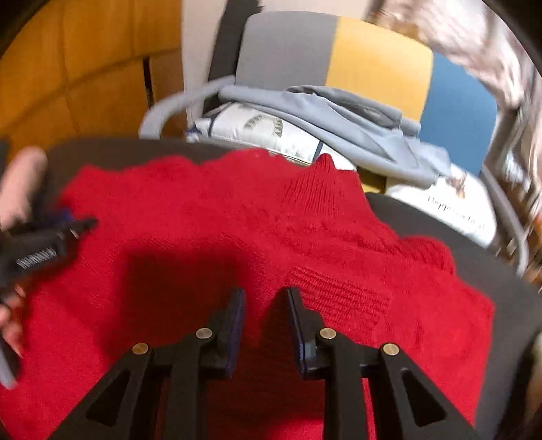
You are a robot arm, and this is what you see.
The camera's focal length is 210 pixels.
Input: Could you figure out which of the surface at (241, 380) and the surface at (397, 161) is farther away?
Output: surface at (397, 161)
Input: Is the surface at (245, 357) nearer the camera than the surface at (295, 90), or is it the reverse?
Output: surface at (245, 357)
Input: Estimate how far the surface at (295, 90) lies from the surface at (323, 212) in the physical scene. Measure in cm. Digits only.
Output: 67.0
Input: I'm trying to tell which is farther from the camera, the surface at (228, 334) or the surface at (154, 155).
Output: surface at (154, 155)
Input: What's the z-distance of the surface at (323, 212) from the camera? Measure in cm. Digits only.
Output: 21.2
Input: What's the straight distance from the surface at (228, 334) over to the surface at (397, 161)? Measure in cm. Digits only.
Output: 61.5
